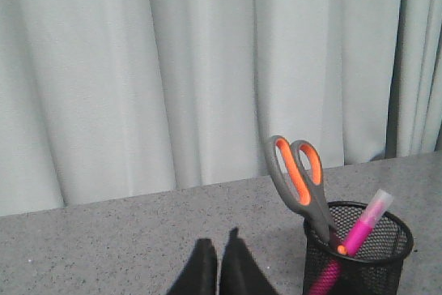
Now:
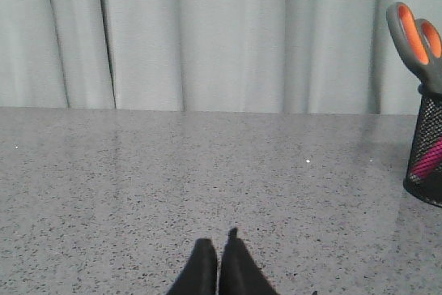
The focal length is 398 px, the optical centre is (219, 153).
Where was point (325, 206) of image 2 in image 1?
out of view
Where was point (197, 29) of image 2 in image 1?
[66, 118]
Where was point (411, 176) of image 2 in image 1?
out of view
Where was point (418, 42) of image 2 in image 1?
[298, 178]
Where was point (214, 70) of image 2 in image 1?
[94, 157]
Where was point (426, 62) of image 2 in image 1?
[308, 201]
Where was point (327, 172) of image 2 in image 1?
out of view
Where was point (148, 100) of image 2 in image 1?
[18, 203]
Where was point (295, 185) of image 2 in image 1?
out of view
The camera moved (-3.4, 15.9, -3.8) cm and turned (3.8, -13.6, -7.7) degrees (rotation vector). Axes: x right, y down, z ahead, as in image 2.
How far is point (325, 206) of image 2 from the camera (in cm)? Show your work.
In image 1: out of view, so can't triangulate
Estimated depth ≈ 34.7 cm
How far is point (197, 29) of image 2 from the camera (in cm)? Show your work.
In image 1: (66, 118)
Lens distortion: small
Without the rotation = (66, 118) rotated by (-3.8, 13.6, 7.7) degrees = (171, 133)
Disparity in y = 133 - 29 = 104 px
Pixels from centre = 133 - 153 = -20 px
Depth = (focal length × move down - pixels from centre × move ahead) / disparity = (398 × 15.9 - (-20) × (-3.8)) / 104 = (6328.2 - 76) / 104 = 6252.2 / 104 = 60.1 cm
